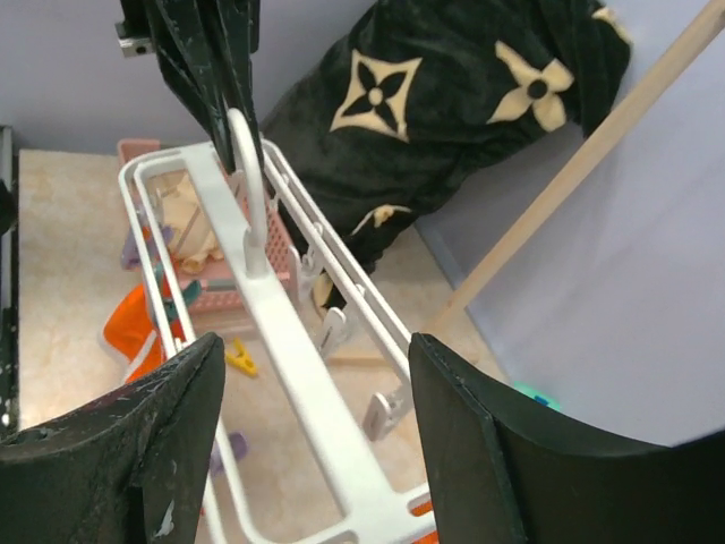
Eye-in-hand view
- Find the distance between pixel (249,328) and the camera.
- 69.5 cm
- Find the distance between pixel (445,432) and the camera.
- 10.9 cm
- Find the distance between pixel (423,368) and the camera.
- 13.2 cm
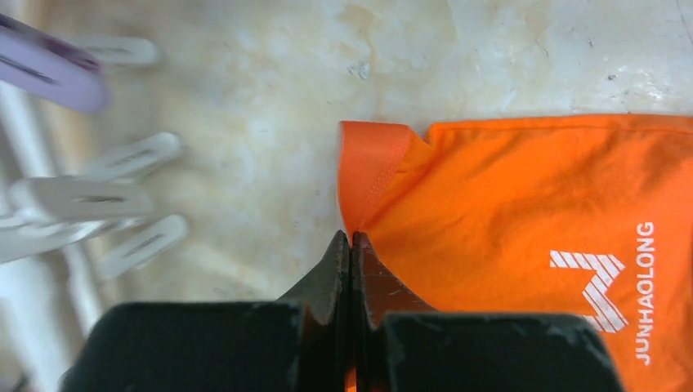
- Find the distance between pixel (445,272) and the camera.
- 16.6 cm
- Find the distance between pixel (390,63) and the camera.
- 17.6 cm
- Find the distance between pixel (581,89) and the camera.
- 15.6 cm
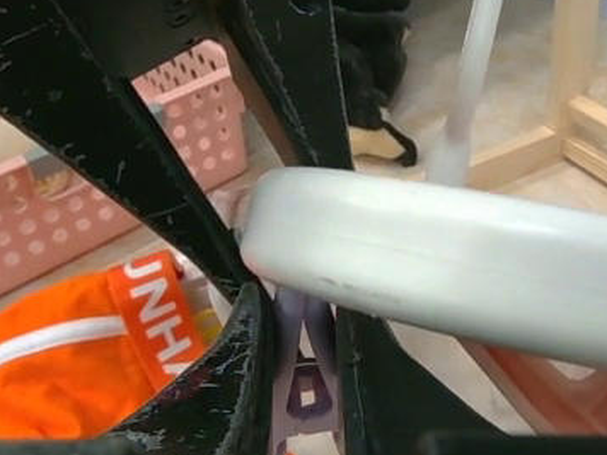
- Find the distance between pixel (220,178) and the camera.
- 49.3 cm
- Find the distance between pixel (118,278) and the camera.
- 34.9 cm
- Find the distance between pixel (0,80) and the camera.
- 11.0 cm
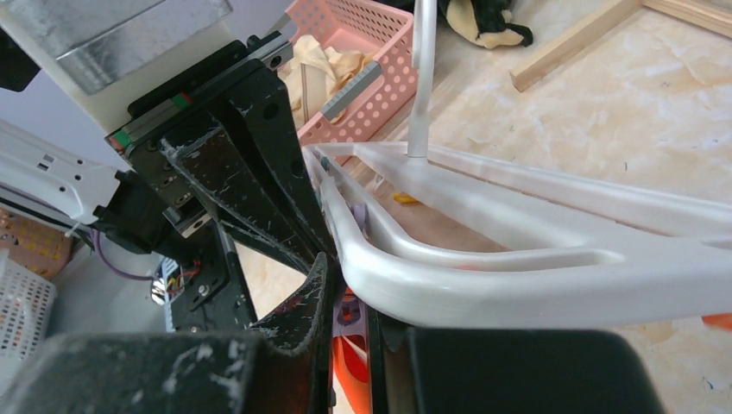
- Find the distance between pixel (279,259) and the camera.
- 21.4 cm
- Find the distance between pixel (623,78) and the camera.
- 32.8 cm
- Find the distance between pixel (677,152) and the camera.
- 27.7 cm
